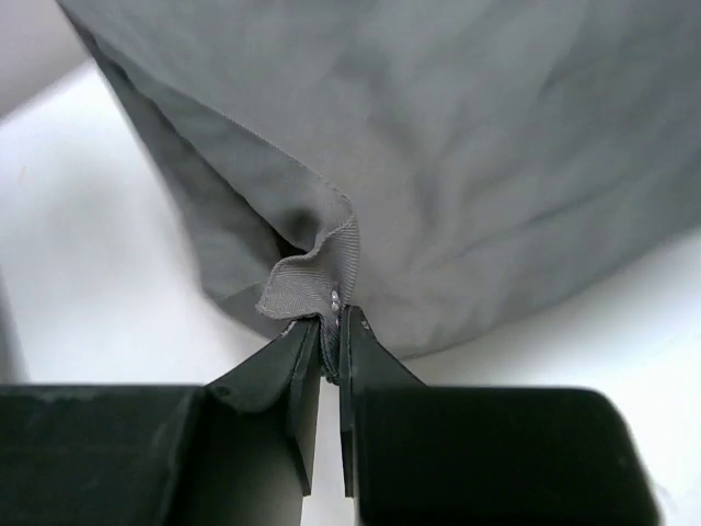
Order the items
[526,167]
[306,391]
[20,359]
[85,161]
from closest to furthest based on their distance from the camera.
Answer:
[306,391]
[526,167]
[20,359]
[85,161]

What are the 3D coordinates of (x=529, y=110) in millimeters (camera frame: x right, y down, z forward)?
(117, -104, 278)

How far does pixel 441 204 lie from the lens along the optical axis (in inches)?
11.01

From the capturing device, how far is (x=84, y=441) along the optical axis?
3.2 cm

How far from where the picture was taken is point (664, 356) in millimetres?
363

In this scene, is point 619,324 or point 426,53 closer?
point 426,53

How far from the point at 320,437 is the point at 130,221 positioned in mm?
353

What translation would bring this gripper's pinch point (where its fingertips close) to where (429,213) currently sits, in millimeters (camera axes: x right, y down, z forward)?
(58, -53, 131)

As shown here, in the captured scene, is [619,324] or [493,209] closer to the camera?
[493,209]

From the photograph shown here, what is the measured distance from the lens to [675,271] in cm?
38.9

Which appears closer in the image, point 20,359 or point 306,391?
point 306,391

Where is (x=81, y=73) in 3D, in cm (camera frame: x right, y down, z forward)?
(-42.7, -31.0, 67.2)

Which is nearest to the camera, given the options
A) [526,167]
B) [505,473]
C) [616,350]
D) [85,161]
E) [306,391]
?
[505,473]

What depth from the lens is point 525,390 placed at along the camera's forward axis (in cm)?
3.5

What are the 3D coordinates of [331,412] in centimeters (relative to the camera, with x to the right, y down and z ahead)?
(-1.7, 12.6, 37.7)

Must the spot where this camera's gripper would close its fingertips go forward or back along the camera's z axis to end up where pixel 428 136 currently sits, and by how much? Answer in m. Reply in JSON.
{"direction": "forward", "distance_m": 0.133}

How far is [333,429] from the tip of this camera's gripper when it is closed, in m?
0.25

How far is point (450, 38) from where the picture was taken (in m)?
0.29

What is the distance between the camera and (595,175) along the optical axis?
0.911ft

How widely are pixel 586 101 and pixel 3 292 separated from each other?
63.9 centimetres

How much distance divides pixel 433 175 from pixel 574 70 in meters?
0.12

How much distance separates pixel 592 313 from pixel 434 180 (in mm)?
219

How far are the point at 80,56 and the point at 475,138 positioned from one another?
2.236 ft

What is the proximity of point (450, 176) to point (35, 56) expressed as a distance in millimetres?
690

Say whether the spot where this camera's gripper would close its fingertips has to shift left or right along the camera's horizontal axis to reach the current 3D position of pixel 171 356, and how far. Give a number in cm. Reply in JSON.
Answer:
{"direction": "left", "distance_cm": 17.7}

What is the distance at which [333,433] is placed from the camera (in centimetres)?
37.1

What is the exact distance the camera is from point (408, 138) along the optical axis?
28.6 centimetres
